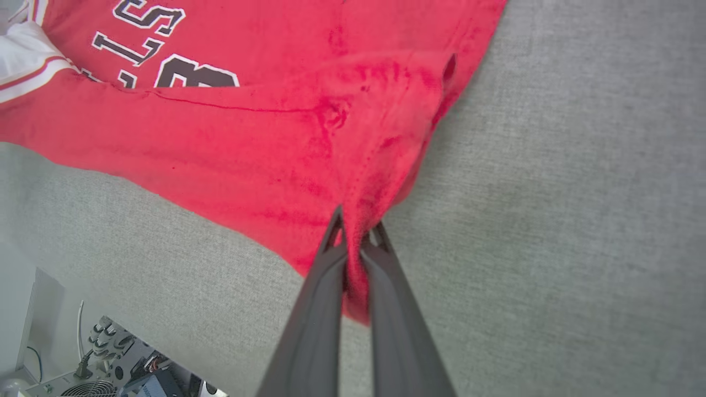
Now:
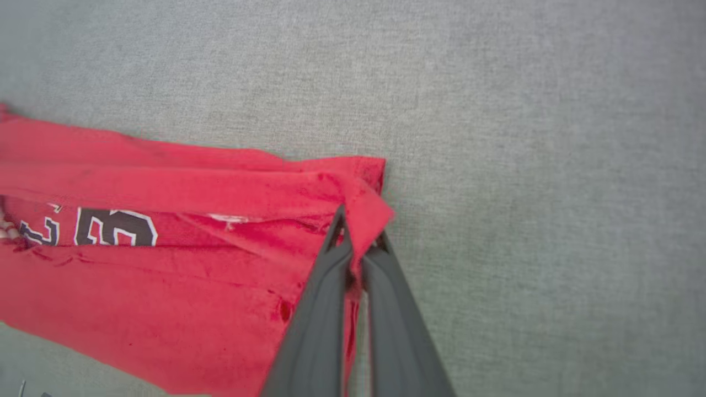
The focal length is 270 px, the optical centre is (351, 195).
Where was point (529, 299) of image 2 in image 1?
[636, 281]
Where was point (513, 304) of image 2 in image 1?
[618, 284]
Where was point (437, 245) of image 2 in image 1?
[539, 214]
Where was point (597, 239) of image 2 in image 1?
out of view
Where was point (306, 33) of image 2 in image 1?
out of view
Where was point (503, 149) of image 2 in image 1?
[631, 111]
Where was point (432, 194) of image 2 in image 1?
[539, 157]
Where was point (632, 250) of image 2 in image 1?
out of view
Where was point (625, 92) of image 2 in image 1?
out of view
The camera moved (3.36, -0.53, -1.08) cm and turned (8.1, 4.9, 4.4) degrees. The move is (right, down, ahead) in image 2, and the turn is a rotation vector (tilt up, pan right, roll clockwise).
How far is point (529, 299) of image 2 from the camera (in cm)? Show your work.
In image 1: (636, 281)
Lens distortion: too large to triangulate
Depth by eye ≈ 12.7 cm
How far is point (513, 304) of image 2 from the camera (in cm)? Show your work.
In image 1: (618, 284)
Lens distortion: too large to triangulate
Depth by eye ≈ 12.8 cm
